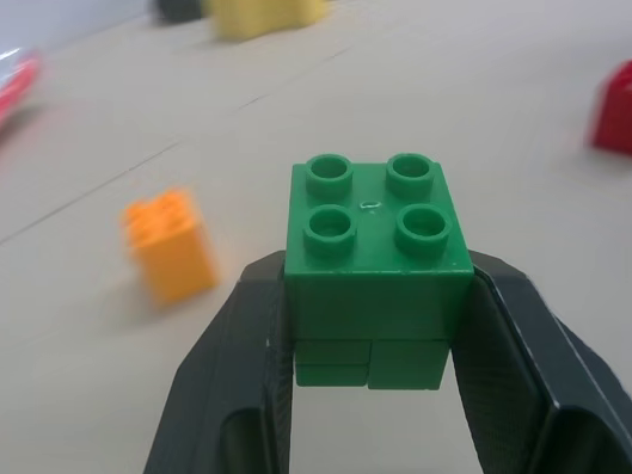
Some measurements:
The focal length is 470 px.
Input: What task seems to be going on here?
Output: Picking up or stacking toy bricks
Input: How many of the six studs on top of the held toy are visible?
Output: The held toy has four studs on top, not six.
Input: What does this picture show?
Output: A gripper's two dark fingers hold green toy bricks above a pale surface, with blurry orange, red and yellow objects around.
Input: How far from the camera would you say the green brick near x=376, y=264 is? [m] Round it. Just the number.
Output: 0.08
